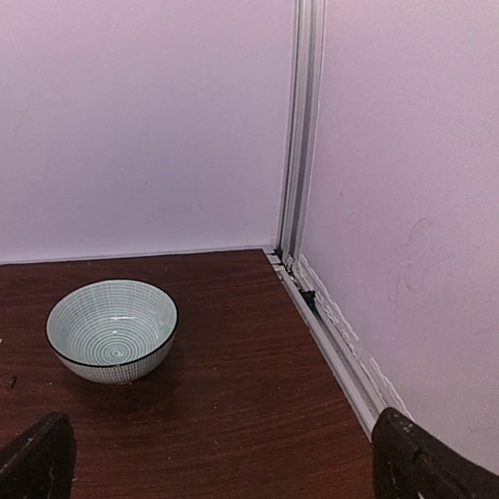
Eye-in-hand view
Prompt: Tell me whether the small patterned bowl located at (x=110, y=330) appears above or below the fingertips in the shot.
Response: above

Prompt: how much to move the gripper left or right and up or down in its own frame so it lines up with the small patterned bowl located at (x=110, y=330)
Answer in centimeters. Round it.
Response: 10 centimeters left and 10 centimeters down

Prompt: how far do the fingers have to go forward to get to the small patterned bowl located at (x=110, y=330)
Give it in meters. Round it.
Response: about 0.19 meters

